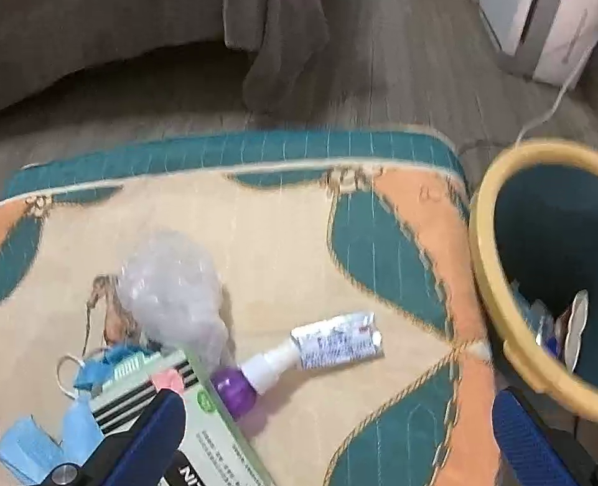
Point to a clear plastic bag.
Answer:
(173,287)

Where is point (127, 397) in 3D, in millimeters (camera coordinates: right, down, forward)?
(-98, 82, 186)

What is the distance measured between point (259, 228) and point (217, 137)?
0.377 feet

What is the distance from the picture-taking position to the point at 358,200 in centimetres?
30.7

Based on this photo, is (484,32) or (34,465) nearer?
(34,465)

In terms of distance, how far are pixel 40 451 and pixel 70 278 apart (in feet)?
0.51

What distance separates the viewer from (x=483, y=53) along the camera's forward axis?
86.8cm

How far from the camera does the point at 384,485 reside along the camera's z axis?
19.1cm

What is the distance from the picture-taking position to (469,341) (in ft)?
0.77

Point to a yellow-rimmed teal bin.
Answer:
(592, 280)

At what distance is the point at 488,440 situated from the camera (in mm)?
199

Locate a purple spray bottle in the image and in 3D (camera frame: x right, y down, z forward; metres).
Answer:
(251, 373), at (-0.030, 0.078, 0.221)

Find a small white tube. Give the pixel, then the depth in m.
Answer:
[336,342], 0.241 m

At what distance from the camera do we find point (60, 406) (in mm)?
241

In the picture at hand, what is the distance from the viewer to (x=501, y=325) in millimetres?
216

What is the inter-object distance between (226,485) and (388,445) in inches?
3.98

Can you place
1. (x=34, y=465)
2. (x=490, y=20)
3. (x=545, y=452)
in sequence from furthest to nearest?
(x=490, y=20)
(x=34, y=465)
(x=545, y=452)

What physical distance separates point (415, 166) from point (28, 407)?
0.39m

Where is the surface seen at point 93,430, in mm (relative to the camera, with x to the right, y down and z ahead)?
(-144, 121, 211)

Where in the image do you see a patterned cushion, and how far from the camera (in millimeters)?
[406, 287], 262 millimeters

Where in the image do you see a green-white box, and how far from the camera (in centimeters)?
(218,479), 17.7 centimeters

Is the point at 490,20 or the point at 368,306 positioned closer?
the point at 368,306

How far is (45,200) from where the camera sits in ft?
1.14
